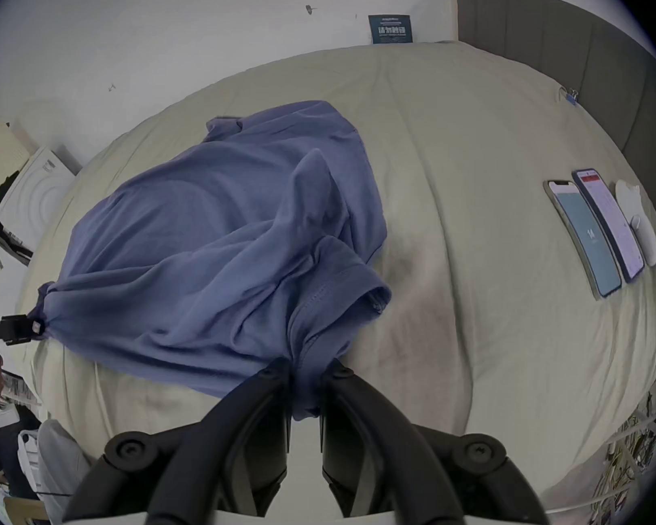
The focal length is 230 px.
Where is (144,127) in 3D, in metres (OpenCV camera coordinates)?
(-0.676, -0.518, 0.572)

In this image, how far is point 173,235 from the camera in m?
0.215

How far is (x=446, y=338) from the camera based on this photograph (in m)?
0.137

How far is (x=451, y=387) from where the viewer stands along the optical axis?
0.121 m

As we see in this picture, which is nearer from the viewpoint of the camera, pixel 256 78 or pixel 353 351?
pixel 353 351

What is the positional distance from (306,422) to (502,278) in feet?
0.583

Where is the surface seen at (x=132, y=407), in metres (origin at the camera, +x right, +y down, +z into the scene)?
(-0.188, 0.144, 0.138)

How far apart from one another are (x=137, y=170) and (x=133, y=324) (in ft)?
1.266

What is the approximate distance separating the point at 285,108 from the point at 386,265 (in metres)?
0.274

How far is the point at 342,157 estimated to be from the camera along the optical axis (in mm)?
217

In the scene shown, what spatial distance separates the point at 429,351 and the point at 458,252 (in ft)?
0.262

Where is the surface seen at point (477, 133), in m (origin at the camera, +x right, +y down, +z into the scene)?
(0.195, -0.163, 0.225)

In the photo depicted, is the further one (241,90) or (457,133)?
(241,90)

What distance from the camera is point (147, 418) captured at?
0.438ft

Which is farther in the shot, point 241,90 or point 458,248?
point 241,90

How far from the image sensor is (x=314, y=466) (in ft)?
0.361

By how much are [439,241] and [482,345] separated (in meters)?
0.086

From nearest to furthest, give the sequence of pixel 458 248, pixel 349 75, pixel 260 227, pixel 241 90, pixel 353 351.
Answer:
pixel 353 351
pixel 458 248
pixel 260 227
pixel 349 75
pixel 241 90

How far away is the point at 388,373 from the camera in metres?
0.134

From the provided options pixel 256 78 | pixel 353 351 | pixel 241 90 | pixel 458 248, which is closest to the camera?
pixel 353 351

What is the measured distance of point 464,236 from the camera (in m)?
0.169

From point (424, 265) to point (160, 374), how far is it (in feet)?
0.763

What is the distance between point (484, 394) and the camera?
0.372 feet
